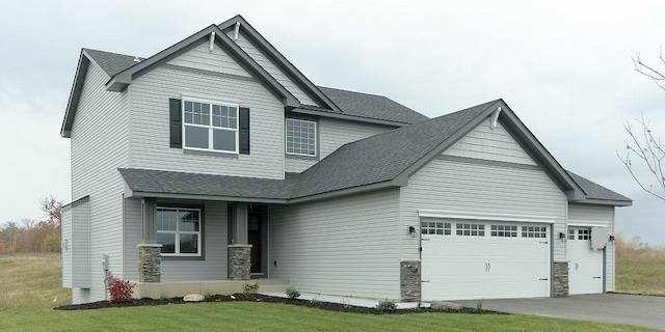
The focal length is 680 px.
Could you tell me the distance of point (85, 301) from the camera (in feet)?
76.4

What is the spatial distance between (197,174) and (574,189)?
11.3 metres

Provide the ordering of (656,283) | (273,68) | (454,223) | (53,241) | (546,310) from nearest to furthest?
(546,310)
(454,223)
(273,68)
(656,283)
(53,241)

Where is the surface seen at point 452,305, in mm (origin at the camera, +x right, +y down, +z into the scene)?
(2784, 3242, 15789)

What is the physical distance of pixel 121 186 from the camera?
19.7 m

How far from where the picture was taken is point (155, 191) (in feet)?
60.4

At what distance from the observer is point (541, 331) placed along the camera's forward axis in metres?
11.9

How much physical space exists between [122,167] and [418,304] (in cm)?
971

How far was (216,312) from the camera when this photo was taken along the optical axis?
14.6m

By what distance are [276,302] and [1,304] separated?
67.1ft

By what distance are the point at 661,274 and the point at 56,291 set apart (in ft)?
106

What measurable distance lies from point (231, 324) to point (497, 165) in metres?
9.61

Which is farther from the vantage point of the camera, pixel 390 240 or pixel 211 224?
pixel 211 224

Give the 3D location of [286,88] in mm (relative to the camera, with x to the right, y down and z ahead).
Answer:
(-1592, -2666, 23438)

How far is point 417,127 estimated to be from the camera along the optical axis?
20.6 meters

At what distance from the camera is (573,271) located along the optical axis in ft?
72.1

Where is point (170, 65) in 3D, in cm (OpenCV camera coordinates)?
(-485, -301, 2042)

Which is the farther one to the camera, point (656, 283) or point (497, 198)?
point (656, 283)

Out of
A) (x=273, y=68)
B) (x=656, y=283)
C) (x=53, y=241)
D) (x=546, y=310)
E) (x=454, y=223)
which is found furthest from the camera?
(x=53, y=241)

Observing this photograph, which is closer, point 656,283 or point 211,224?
point 211,224

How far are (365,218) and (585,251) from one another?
880 centimetres

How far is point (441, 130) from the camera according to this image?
18.8m

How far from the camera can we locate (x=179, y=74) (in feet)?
67.4
